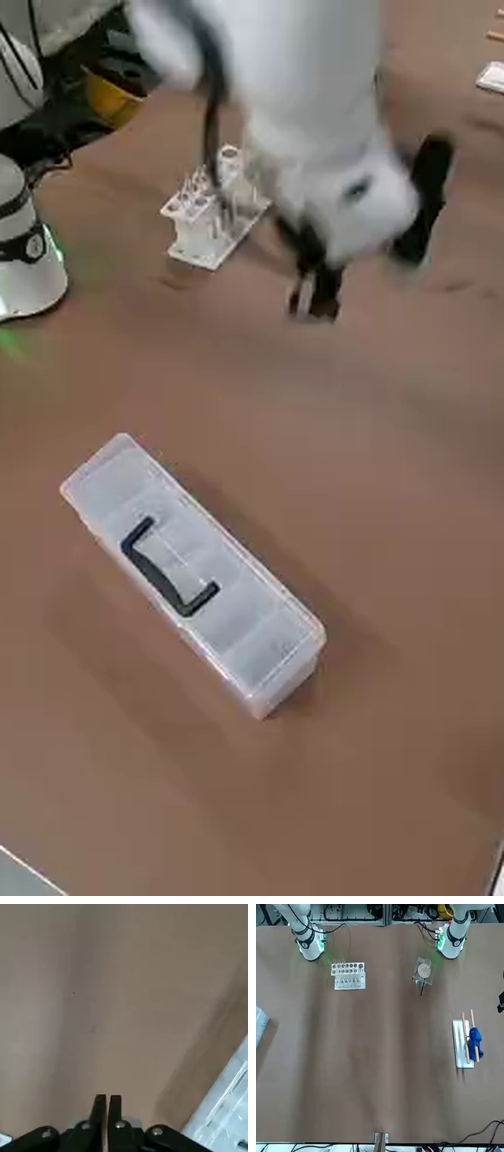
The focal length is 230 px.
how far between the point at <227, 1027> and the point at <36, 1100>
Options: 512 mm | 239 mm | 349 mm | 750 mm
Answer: 512 mm
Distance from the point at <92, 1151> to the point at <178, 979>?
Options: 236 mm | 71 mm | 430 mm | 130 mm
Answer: 430 mm
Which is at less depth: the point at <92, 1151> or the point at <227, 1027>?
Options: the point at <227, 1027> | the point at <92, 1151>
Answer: the point at <92, 1151>
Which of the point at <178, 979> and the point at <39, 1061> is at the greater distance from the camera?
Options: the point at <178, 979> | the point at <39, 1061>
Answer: the point at <39, 1061>
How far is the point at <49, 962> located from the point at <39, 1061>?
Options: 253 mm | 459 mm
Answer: 253 mm
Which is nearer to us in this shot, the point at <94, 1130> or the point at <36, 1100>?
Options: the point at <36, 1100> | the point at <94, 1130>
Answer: the point at <94, 1130>
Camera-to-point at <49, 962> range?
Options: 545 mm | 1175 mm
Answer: 545 mm
